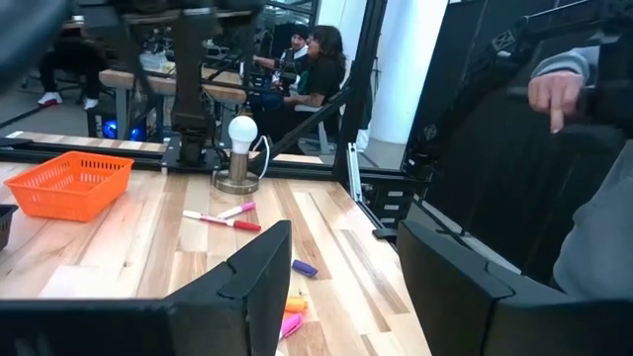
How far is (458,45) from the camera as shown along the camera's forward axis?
103.64 inches

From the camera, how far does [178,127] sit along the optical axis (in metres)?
0.667

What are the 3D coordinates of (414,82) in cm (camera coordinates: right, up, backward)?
(104.5, 107.0, -346.4)

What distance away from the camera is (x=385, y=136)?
3.691 metres

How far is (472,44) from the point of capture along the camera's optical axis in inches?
98.84

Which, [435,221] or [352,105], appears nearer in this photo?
[352,105]

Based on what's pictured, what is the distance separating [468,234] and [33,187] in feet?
8.671

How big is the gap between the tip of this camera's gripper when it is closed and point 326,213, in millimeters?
556

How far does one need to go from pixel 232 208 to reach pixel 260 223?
0.073 metres

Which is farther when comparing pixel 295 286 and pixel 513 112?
pixel 513 112

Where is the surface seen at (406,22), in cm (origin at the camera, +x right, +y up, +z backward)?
(93.5, 168.1, -336.6)

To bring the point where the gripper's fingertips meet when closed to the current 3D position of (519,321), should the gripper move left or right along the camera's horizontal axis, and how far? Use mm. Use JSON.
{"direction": "right", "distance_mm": 23}

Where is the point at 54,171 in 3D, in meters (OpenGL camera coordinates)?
(-0.450, 0.017, -0.541)

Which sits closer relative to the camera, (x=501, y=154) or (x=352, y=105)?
(x=352, y=105)

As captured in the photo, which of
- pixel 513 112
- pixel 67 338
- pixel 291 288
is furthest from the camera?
pixel 513 112

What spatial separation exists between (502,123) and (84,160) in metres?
2.427

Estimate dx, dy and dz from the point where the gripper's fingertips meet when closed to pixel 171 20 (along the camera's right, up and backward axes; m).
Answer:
(-0.144, 0.166, -0.181)

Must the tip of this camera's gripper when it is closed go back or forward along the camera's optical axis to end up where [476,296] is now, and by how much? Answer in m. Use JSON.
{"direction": "back", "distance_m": 0.045}

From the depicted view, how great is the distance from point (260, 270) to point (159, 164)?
28.06 inches

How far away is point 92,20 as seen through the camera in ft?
0.787

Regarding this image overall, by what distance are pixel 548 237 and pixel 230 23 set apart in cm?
228.5

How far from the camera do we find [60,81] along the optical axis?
358.3 centimetres

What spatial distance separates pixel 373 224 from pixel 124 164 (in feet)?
1.605

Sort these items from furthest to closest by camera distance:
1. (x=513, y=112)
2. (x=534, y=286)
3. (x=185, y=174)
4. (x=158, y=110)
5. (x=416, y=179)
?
(x=158, y=110) > (x=513, y=112) > (x=416, y=179) > (x=185, y=174) > (x=534, y=286)

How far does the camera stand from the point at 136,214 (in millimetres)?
532

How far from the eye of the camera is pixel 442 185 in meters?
2.795

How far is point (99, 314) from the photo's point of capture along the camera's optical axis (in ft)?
0.116
